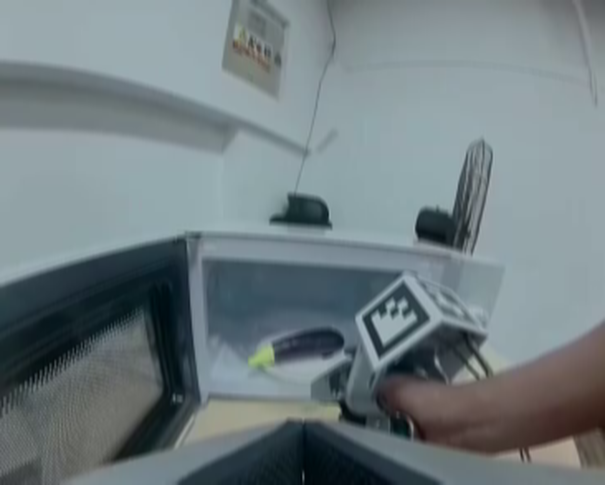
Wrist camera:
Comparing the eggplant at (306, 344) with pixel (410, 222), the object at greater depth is pixel (410, 222).
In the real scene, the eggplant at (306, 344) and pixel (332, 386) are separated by one hundred fifty-seven millimetres, point to point.
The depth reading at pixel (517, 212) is one thousand two hundred thirty-seven millimetres.
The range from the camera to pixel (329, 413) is three hundred twenty-one millimetres.
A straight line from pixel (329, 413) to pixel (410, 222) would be one thousand four hundred fifty-four millimetres long.
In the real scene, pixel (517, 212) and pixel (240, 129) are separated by one thousand six hundred ten millimetres, point to point.
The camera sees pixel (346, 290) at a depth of five hundred eighty millimetres.
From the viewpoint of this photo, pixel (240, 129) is one thousand two hundred seventy-one millimetres away.
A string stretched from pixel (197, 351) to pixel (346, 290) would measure three hundred seventy-nine millimetres.
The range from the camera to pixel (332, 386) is two hundred twenty-four millimetres.
